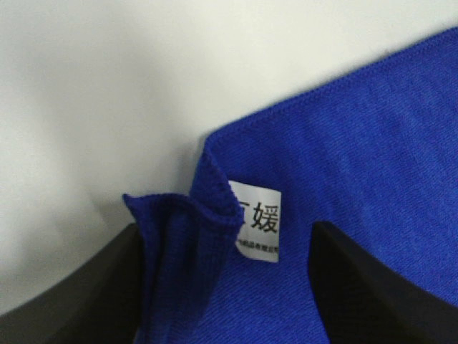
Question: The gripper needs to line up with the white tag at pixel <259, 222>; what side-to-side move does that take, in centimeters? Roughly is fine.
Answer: right: 1 centimeter

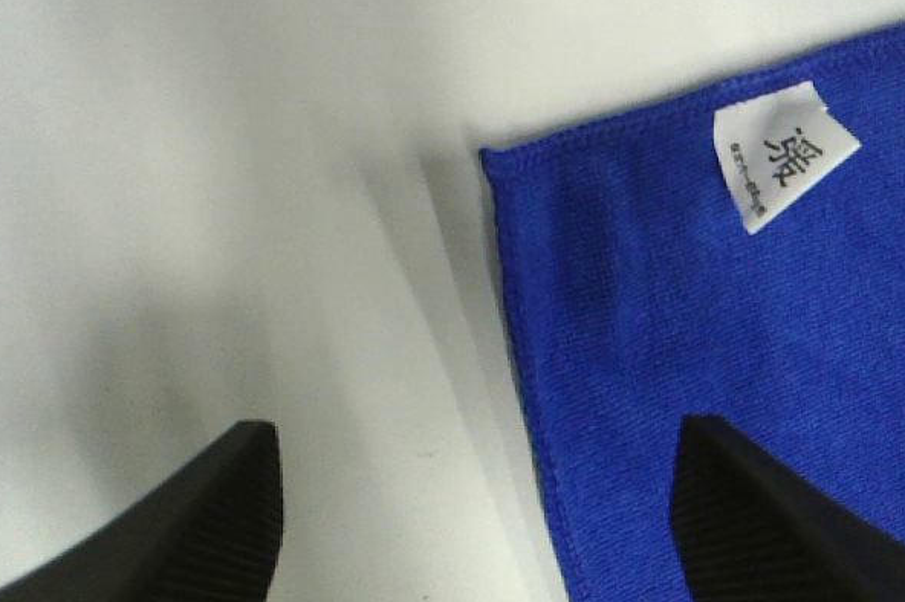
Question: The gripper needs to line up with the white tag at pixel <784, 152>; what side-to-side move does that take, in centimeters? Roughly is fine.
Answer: right: 7 centimeters

